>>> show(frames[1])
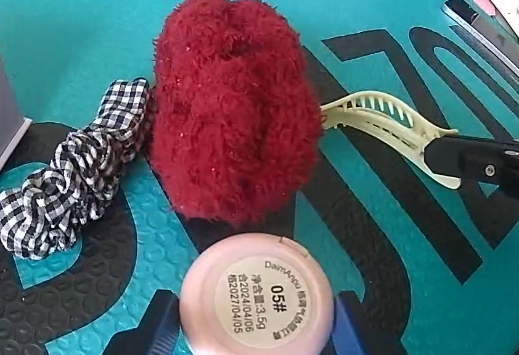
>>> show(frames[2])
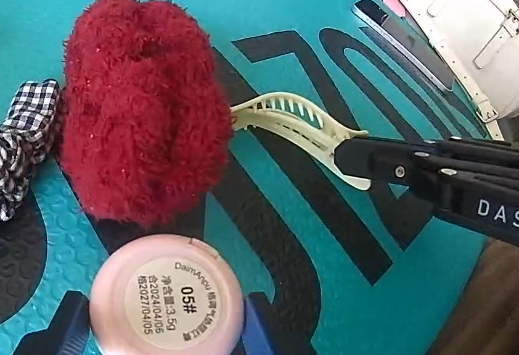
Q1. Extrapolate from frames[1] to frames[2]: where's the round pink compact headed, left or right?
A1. left

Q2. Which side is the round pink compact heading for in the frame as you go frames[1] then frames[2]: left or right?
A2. left

